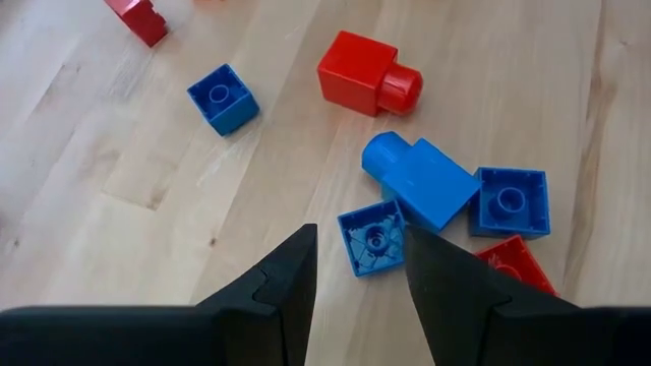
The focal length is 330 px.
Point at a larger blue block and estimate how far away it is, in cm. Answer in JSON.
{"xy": [421, 178], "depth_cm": 16.2}
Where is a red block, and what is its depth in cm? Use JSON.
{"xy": [369, 84], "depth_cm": 18.3}
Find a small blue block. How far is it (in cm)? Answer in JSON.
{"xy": [510, 206], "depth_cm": 16.8}
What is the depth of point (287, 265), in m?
0.07
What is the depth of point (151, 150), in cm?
22.5
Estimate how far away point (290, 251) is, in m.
0.08
